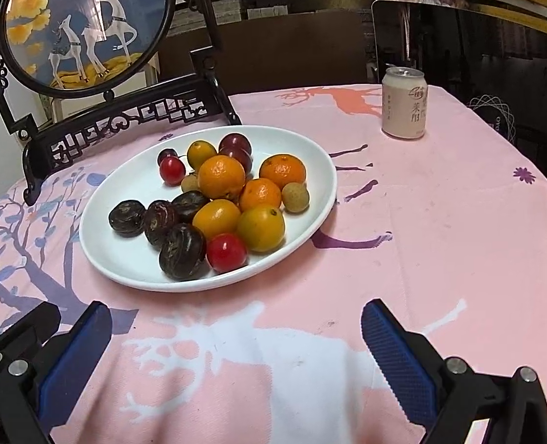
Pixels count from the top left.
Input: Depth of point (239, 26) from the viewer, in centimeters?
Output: Approximately 95.4cm.
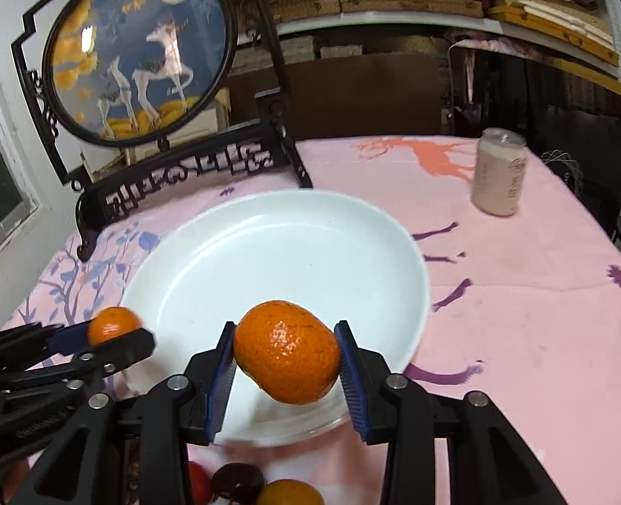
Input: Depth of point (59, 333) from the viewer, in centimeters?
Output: Approximately 11.6cm.
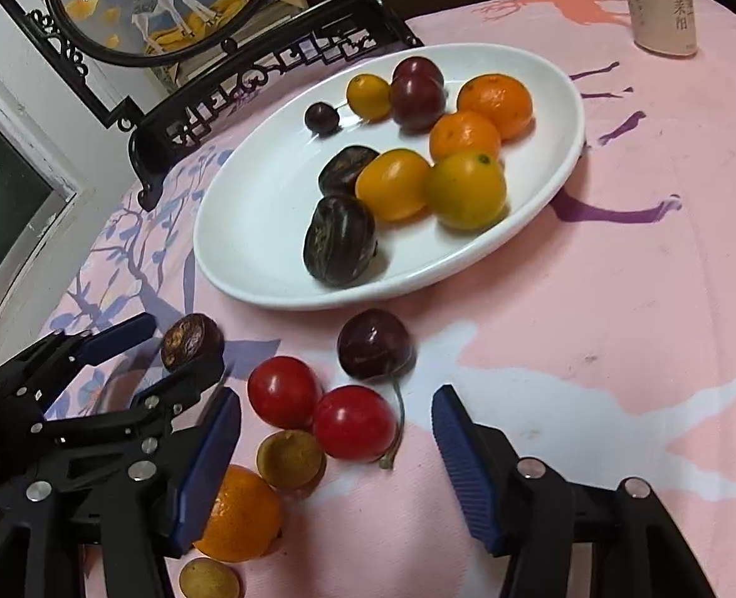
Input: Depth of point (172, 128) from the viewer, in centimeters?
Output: Approximately 42.9cm.
